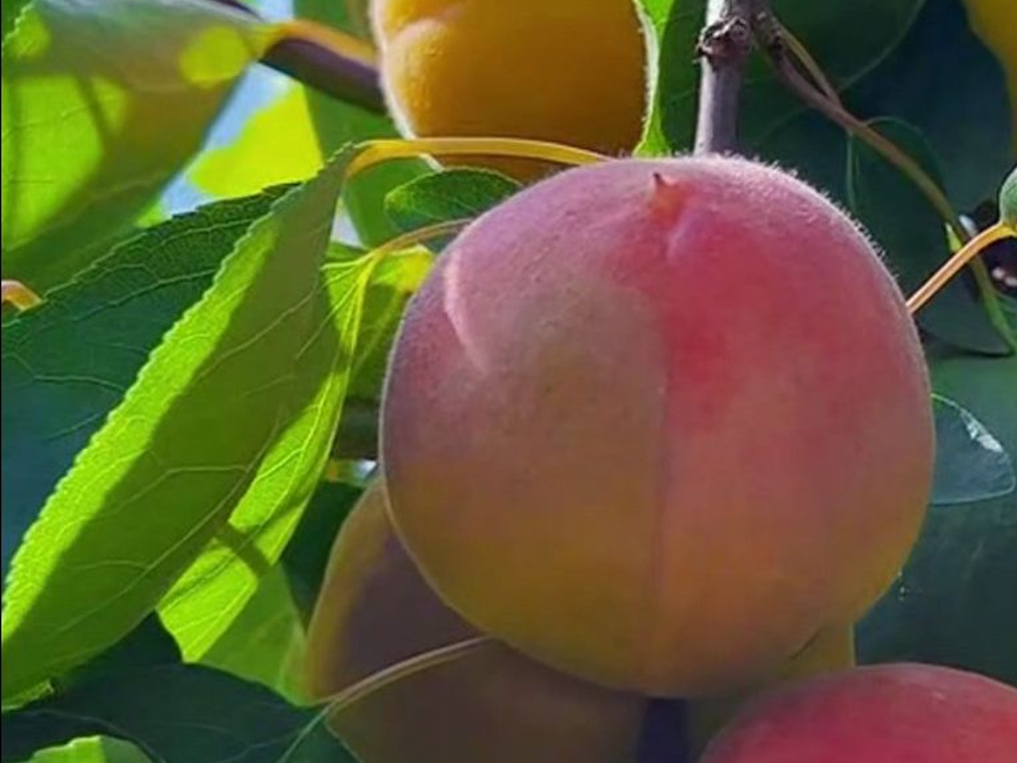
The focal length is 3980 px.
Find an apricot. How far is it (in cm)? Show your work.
Pixel: (656, 421)
Opposite edges: (381, 442), (929, 404)
Apparent size = √((929 − 381)² + (442 − 404)²) = 549 px
True size ≈ 4.6 cm
Distance from the camera = focal length × true size / apparent size = 3980 × 4.6 / 549 = 33.3 cm
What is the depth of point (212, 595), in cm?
37.9
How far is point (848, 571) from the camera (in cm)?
33.6
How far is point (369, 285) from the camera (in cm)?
38.5
